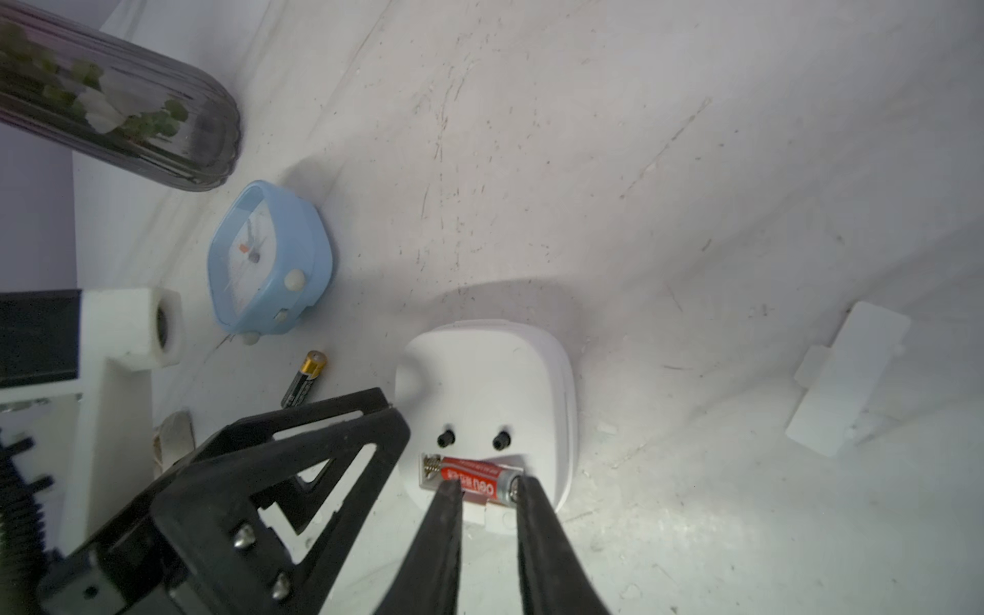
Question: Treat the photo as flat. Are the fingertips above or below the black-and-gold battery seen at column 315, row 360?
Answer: Below.

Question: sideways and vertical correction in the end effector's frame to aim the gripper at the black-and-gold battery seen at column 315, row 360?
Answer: 127 mm to the left, 62 mm down.

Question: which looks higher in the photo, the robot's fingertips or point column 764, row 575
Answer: The robot's fingertips.

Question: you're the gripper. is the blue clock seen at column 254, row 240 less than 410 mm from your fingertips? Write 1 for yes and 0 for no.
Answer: 1

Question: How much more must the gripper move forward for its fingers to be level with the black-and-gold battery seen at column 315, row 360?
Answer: 145 mm.

